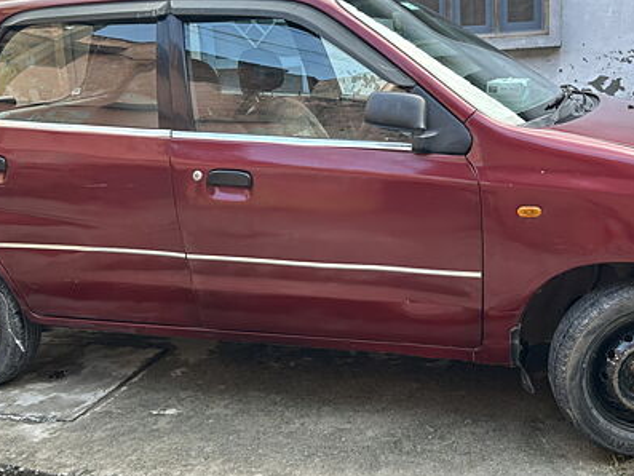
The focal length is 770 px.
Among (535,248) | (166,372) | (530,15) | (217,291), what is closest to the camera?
(535,248)

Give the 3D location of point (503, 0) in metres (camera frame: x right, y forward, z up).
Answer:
(1.97, 7.91, 2.50)

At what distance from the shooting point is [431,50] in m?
3.10

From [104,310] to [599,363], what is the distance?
2.10 metres

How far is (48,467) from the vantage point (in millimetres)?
3124

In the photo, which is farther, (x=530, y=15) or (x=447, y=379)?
(x=530, y=15)

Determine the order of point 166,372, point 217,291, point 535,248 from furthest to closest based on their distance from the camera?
point 166,372 → point 217,291 → point 535,248

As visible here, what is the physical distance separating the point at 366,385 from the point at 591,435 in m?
1.08

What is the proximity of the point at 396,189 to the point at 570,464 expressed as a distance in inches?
46.9

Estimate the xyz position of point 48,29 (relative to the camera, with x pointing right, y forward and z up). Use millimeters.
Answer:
(-1224, 3556, 955)

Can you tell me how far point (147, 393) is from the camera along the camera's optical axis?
144 inches

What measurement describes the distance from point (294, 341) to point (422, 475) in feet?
2.49

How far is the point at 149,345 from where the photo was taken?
419cm

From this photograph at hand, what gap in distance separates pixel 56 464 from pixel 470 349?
1684 millimetres

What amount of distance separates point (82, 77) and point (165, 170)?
28.3 inches

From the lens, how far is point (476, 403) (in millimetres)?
3284

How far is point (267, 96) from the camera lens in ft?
10.4

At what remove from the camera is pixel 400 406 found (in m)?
3.31

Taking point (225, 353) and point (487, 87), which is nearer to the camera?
point (487, 87)

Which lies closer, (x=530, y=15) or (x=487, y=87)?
(x=487, y=87)

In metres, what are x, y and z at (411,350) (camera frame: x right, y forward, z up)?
(0.37, 3.04, -0.44)

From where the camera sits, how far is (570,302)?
2.91 m

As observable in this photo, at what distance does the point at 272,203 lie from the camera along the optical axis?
3.02m
